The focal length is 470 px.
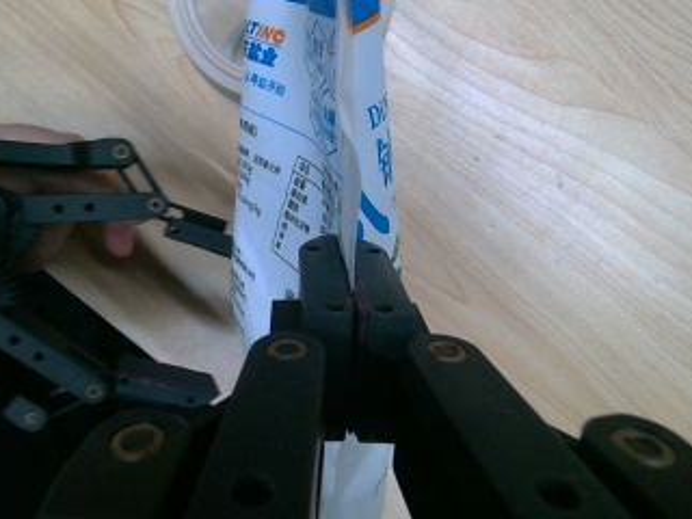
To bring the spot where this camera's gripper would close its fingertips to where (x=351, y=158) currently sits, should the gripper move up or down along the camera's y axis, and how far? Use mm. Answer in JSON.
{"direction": "up", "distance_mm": 28}

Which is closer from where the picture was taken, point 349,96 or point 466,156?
point 349,96

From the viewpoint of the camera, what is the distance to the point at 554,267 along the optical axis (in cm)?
26.6

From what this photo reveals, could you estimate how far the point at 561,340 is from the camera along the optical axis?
0.268 metres

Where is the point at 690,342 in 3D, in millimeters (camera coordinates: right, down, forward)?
(186, 45, 274)

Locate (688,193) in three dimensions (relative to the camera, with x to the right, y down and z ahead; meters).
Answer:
(0.182, -0.035, 0.269)

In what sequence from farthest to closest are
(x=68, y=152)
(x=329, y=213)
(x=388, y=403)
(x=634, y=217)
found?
(x=634, y=217)
(x=68, y=152)
(x=329, y=213)
(x=388, y=403)

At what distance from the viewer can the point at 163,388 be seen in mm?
176

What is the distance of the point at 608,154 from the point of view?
265 mm

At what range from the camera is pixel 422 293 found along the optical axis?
0.857 ft

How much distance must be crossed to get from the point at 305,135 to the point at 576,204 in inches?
7.46

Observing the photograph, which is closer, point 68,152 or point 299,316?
point 299,316

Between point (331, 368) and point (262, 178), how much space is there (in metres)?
0.077

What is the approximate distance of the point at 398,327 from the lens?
8.1 centimetres

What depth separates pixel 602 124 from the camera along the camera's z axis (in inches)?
10.37

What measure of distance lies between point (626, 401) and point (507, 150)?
15.3 centimetres

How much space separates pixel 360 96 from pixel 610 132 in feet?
0.711

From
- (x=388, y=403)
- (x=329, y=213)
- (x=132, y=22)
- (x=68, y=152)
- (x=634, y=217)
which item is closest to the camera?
(x=388, y=403)

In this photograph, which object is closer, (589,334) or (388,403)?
(388,403)

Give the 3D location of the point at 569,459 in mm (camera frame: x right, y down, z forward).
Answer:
(25, 22, 55)

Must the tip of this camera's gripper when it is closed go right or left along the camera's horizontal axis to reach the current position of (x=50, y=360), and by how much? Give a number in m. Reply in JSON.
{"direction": "left", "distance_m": 0.104}

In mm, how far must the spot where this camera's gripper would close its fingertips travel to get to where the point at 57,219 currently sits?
110

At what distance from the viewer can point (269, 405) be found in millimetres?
60

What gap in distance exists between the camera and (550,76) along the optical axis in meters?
0.260

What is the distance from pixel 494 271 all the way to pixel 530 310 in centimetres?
2.9

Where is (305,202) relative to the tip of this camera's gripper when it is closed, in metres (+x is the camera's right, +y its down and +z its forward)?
(-0.009, -0.023, 0.023)

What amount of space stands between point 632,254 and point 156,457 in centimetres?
28.0
